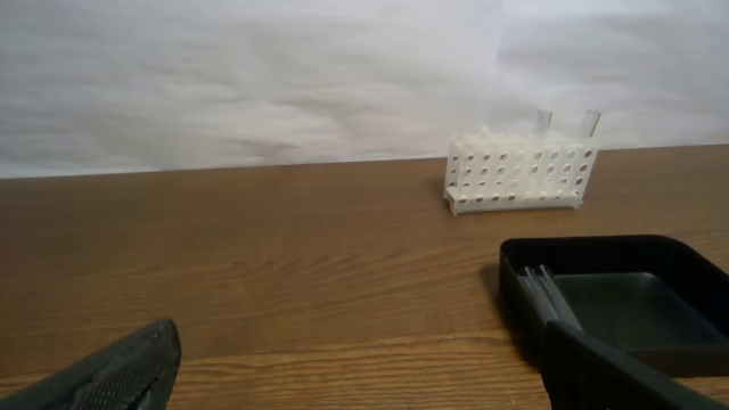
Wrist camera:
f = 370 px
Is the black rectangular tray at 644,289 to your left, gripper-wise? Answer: No.
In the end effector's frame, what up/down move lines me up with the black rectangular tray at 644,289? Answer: 6.3 inches down.
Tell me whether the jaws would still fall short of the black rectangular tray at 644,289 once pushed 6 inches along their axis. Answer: Yes.
